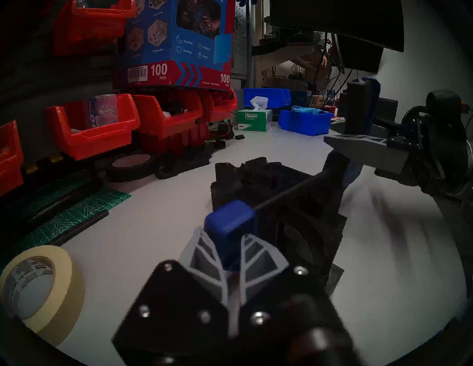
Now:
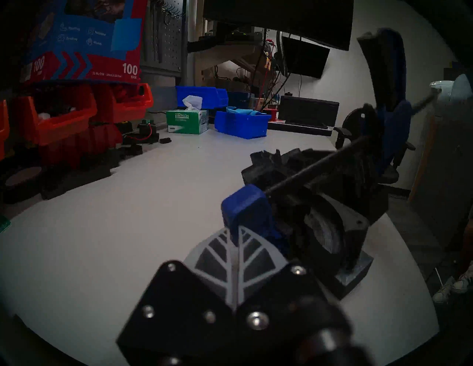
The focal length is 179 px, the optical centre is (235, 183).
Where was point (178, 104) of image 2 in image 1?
[245, 104]
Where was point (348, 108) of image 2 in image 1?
[406, 105]
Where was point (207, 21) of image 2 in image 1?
[267, 25]
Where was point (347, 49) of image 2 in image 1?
[401, 50]
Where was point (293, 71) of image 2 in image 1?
[350, 67]
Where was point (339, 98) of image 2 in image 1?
[396, 97]
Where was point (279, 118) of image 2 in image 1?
[339, 115]
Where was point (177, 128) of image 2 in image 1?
[246, 126]
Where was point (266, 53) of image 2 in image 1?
[322, 50]
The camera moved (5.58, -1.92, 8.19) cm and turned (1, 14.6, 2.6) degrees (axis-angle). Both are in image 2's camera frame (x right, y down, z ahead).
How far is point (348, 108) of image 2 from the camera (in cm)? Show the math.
In image 1: (406, 105)
Lens distortion: too large to triangulate
Depth ≈ 212.4 cm
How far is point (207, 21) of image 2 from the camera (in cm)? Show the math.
In image 1: (267, 25)
Lens distortion: too large to triangulate
Depth ≈ 87.8 cm
